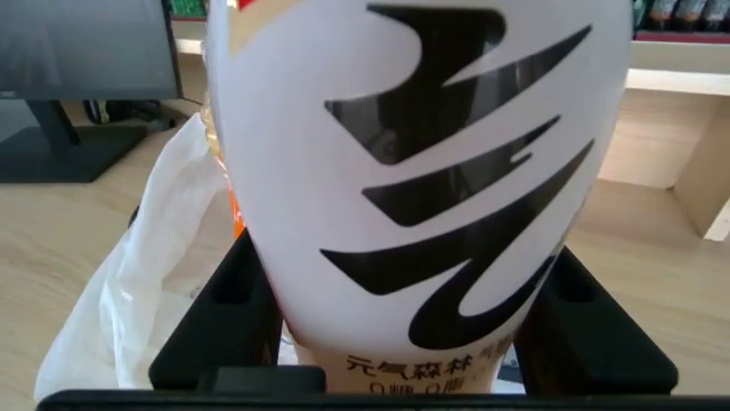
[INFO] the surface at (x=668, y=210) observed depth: 0.43 meters
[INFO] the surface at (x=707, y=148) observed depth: 0.41 meters
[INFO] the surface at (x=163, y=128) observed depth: 0.66 meters
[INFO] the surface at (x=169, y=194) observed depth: 0.36 meters
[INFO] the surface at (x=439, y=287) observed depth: 0.06 meters
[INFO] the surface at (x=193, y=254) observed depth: 0.38 meters
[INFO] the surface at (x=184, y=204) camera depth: 0.38 meters
